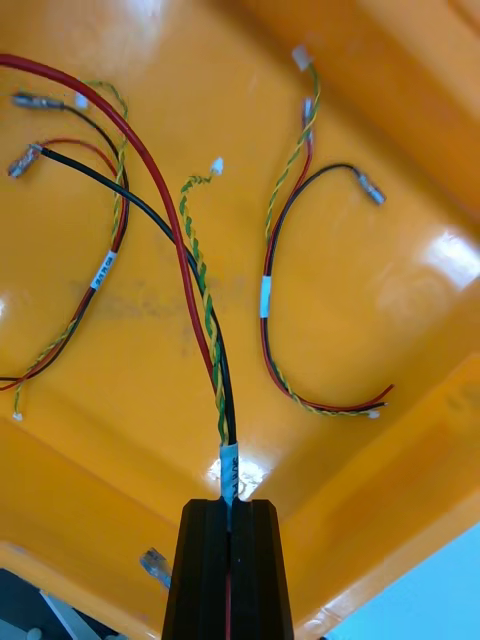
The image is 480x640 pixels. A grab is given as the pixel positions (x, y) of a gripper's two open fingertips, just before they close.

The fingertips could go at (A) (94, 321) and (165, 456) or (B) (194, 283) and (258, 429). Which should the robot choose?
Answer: B

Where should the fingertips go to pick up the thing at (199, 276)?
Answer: [[176, 313], [248, 399]]

